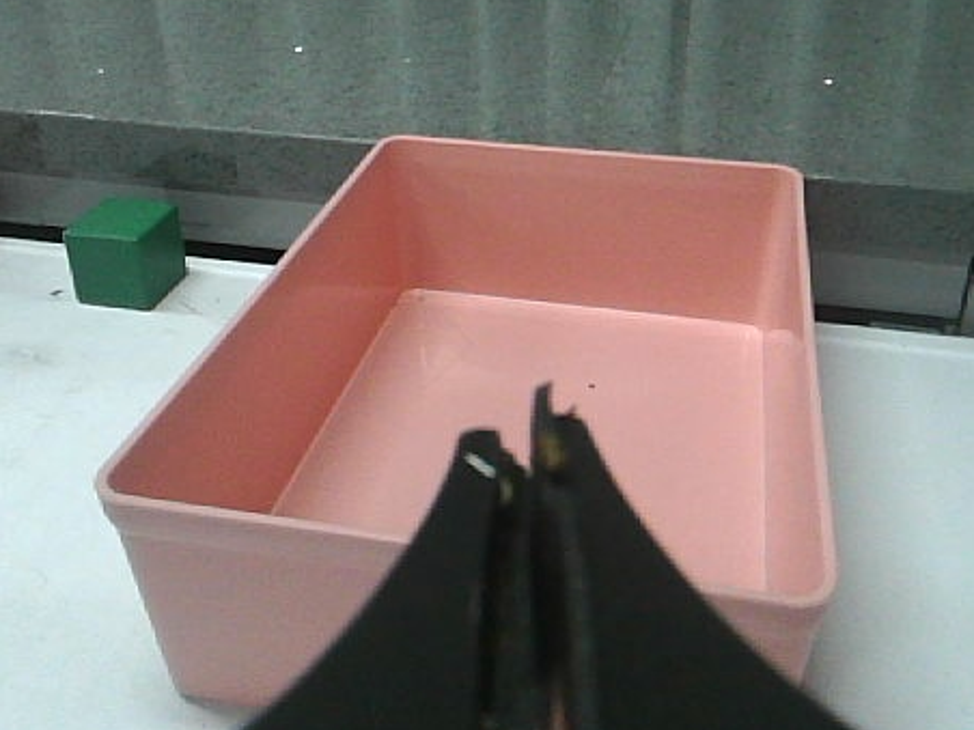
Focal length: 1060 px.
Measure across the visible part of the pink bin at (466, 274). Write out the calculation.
True span ≈ 24.7 cm
Opposite edges: (136, 431), (818, 396)
Span in pixels = √((818 - 136)² + (431 - 396)²) = 683 px
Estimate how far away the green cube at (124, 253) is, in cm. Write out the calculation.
True span ≈ 6.7 cm
Opposite edges: (124, 199), (124, 306)
Span in pixels = 306 - 199 = 107 px
Depth = focal length · true span / span in pixels = 1060 · 6.7 / 107 = 66.4 cm
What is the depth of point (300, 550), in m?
0.339
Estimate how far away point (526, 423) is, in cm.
53.4
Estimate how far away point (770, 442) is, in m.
0.495
